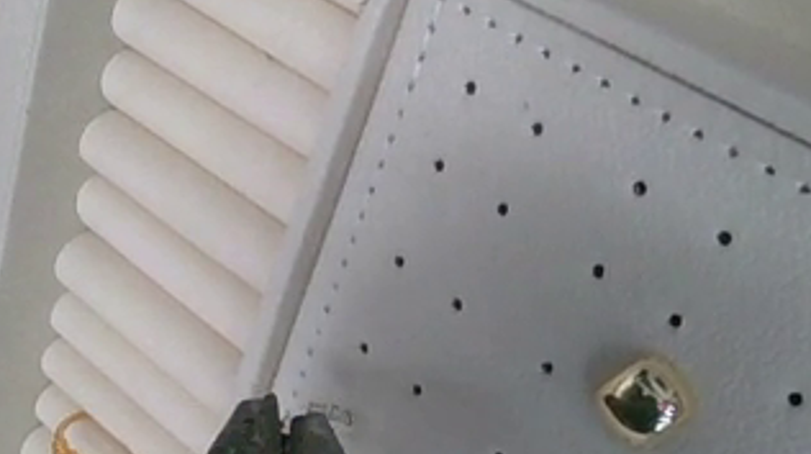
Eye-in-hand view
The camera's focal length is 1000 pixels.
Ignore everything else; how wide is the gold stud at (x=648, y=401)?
1.1 cm.
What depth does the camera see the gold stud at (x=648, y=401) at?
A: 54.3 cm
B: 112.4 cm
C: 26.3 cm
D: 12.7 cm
D
